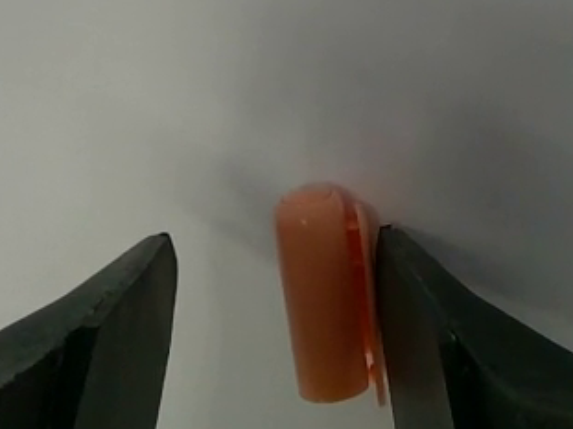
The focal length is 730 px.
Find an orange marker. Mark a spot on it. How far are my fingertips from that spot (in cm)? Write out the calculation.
Where the fingertips would meet: at (276, 246), depth ≈ 14.9 cm
Orange marker: at (325, 225), depth ≈ 13.9 cm
Forward = object depth - fingertip depth = 13.9 - 14.9 = -1.0 cm
Right of the fingertips ≈ 1.0 cm
Down from the fingertips ≈ -0.5 cm
Straight-line distance = sqrt(forward^2 + right^2 + down^2) = sqrt((-1.0)^2 + 1.0^2 + (-0.5)^2) = 1.5 cm
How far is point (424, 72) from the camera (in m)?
0.138
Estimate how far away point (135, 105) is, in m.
0.178
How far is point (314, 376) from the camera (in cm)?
14.4
